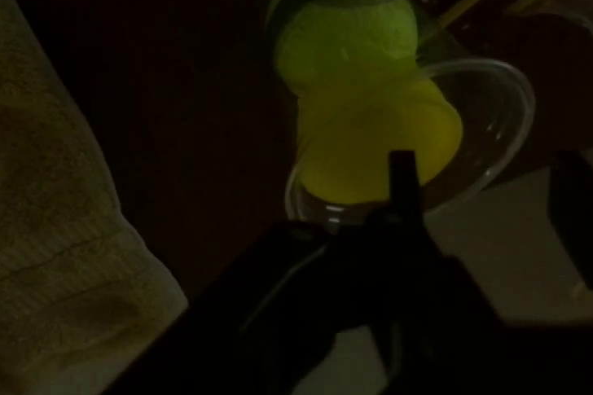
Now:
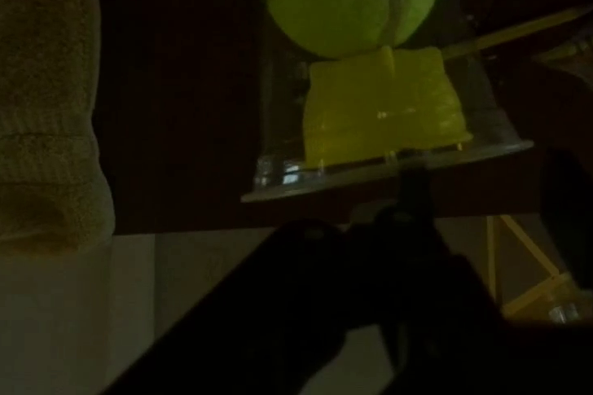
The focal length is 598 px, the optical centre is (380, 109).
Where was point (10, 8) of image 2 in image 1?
[9, 145]
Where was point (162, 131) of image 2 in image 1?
[191, 201]
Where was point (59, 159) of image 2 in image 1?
[111, 257]
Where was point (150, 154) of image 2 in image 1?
[190, 225]
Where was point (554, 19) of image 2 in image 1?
out of view
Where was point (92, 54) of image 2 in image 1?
[97, 158]
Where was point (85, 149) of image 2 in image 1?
[130, 241]
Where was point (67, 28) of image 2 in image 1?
[64, 143]
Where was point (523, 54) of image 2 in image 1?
[493, 12]
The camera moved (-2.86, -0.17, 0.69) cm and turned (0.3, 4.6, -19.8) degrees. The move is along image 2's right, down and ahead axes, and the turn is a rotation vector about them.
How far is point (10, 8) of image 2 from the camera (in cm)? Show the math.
Same point in image 1: (9, 145)
Lens distortion: small
Corrected for the turn = (9, 145) rotated by (-0.3, -4.6, 19.8) degrees = (-50, 7)
Parallax in x = -50 - 10 = -60 px
Pixels from centre = -50 - 380 = -430 px
Depth = (focal length * move right - pixels from centre * move ahead) / parallax = (598 * (-2.86) - (-430) * 0.69) / (-60) = (-1710.28 - (-296.7)) / (-60) = -1413.58 / (-60) = 23.6 cm
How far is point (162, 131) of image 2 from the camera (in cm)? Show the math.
Same point in image 1: (191, 201)
Lens distortion: small
Corrected for the turn = (191, 201) rotated by (-0.3, -4.6, 19.8) degrees = (116, 127)
Parallax in x = 116 - 162 = -46 px
Pixels from centre = 116 - 380 = -264 px
Depth = (focal length * move right - pixels from centre * move ahead) / parallax = (598 * (-2.86) - (-264) * 0.69) / (-46) = (-1710.28 - (-182.16)) / (-46) = -1528.12 / (-46) = 33.2 cm
